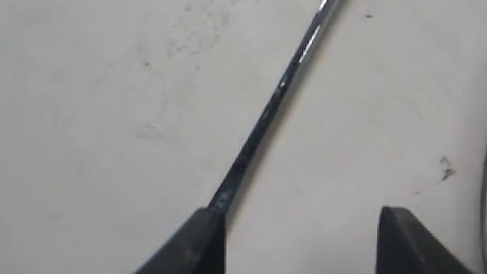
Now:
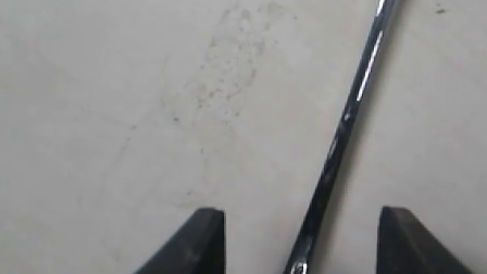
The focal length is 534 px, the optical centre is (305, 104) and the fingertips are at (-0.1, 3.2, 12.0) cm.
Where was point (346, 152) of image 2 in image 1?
[277, 113]
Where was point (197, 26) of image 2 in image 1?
out of view
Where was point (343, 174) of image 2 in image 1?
[272, 131]
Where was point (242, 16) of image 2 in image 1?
out of view
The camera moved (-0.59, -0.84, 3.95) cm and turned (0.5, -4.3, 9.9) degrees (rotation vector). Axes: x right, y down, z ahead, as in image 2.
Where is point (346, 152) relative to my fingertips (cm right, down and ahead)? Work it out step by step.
Match in image 1: (277, 113)
Lens distortion: small
Corrected for the turn = (277, 113) rotated by (-0.5, 4.3, -9.9) degrees = (319, 119)
Shift in y = 119 − 152 = -33 px
Pixels from centre = 119 − 104 = 15 px
Depth = (focal length × move down − pixels from centre × move ahead) / shift = (534 × (-0.84) − 15 × 3.95) / (-33) = (-448.56 − 59.25) / (-33) = -507.81 / (-33) = 15.4 cm
Right of the camera = (x − centre x) × depth / focal length = (346 − 305) × 15.4 / 534 = 1.2 cm
Down from the camera = (y − centre y) × depth / focal length = (152 − 104) × 15.4 / 534 = 1.4 cm
From the fingertips = (right, down, depth) − fingertips = (1.2, 1.4, 15.4) − (-0.1, 3.2, 12.0) = (1.3, -1.8, 3.4) cm
Between the fingers? no
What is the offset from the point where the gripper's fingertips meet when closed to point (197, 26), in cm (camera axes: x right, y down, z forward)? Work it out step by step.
Match in image 1: out of view, so can't triangulate
Depth by eye ≈ 15.0 cm
Right of the camera = (x − centre x) × depth / focal length = (197 − 305) × 15.0 / 534 = -3.0 cm
Down from the camera = (y − centre y) × depth / focal length = (26 − 104) × 15.0 / 534 = -2.2 cm
From the fingertips = (right, down, depth) − fingertips = (-3.0, -2.2, 15.0) − (-0.1, 3.2, 12.0) = (-2.9, -5.4, 3.0) cm
Between the fingers? no
